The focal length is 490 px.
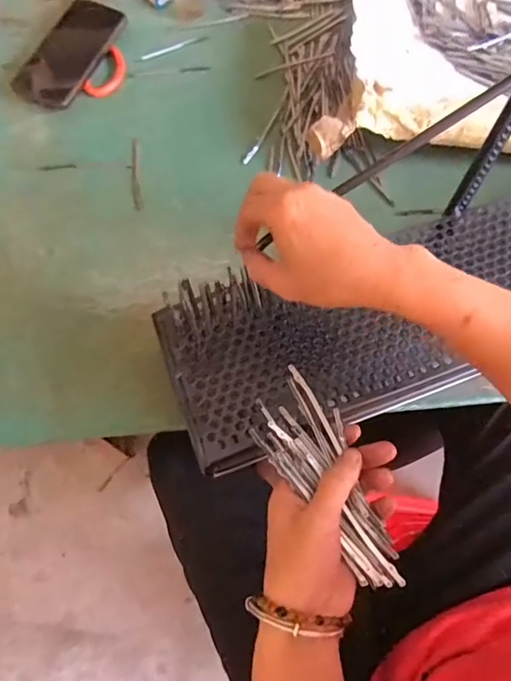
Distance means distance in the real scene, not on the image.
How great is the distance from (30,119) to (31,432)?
0.386 meters

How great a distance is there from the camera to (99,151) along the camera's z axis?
1.970 feet

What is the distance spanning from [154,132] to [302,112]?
0.598ft

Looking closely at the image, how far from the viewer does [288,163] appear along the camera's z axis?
58.7cm

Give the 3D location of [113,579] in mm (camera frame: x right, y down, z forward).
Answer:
(-283, 479, 975)

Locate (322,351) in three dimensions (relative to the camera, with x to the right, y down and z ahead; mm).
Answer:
(58, 10, 420)

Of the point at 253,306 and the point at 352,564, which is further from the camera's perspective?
the point at 253,306

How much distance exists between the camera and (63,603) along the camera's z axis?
95.3 centimetres

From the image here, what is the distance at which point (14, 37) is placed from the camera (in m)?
0.663

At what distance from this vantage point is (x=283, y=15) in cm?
69.2

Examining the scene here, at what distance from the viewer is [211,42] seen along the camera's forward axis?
66.2cm

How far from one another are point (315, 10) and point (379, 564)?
706 millimetres

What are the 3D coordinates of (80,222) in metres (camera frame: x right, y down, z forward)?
(-0.190, -0.128, 0.550)

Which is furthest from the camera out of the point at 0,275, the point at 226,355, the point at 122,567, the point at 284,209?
the point at 122,567

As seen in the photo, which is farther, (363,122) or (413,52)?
(413,52)

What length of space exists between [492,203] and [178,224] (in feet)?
1.210

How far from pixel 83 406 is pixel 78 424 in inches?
0.71

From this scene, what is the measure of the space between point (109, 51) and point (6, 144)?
7.30 inches

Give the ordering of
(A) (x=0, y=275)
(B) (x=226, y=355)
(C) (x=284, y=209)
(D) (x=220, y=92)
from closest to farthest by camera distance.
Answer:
(C) (x=284, y=209), (B) (x=226, y=355), (A) (x=0, y=275), (D) (x=220, y=92)

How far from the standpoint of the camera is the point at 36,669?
95.2 cm

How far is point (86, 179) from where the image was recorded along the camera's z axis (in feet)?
1.900

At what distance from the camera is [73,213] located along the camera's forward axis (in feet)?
1.820

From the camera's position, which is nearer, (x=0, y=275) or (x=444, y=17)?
(x=0, y=275)
